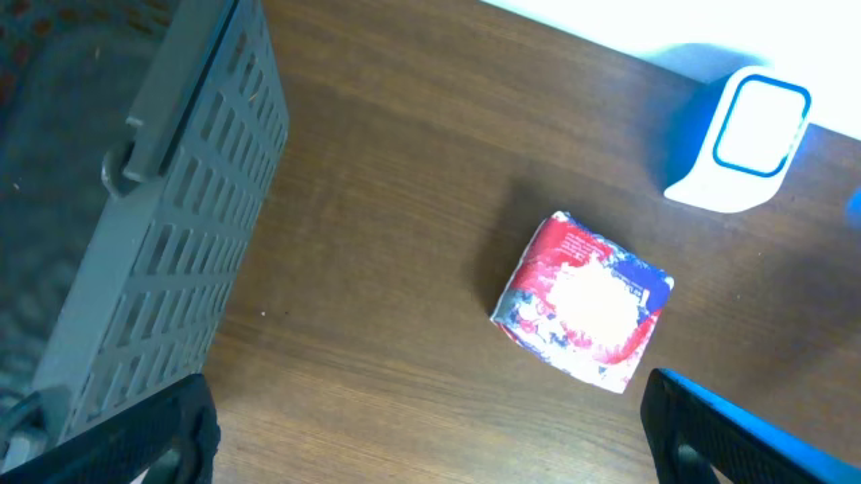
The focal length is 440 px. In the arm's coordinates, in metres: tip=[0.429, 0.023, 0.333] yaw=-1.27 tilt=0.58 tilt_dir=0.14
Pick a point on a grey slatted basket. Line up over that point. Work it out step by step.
Grey slatted basket: pixel (132, 331)
Where the gripper would land: (396, 315)
Offset right in the picture ≈ -0.132 m
Offset up in the picture ≈ 0.003 m
Picture right, in the arm's axes = (cos(yaw), sin(yaw)) = (cos(-1.27), sin(-1.27)) = (0.296, -0.955)
Picture up, in the arm's axes = (-sin(yaw), cos(yaw)) = (0.955, 0.296)
Move = offset right × picture right + offset up × picture up = -0.132 × (0.296, -0.955) + 0.003 × (0.955, 0.296) = (-0.036, 0.127) m
New position = tip + move = (0.429, 0.023) + (-0.036, 0.127) = (0.393, 0.150) m
Distance to move = √((-0.036)² + 0.127²) = 0.132 m
Lined up before moving (within 0.02 m)? 0.132 ≥ 0.02, so no
